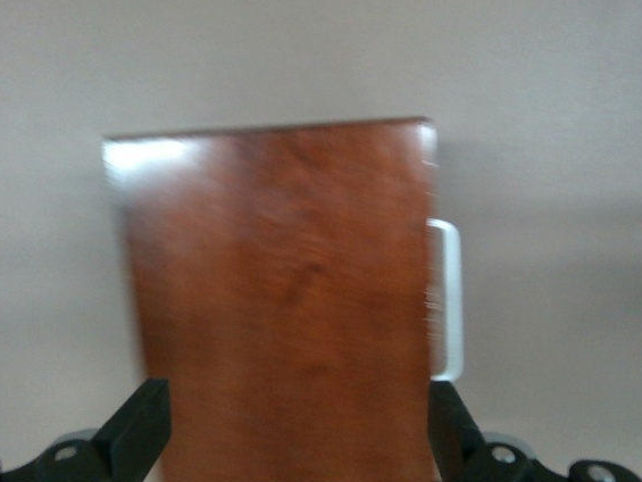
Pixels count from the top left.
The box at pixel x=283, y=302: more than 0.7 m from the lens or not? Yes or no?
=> no
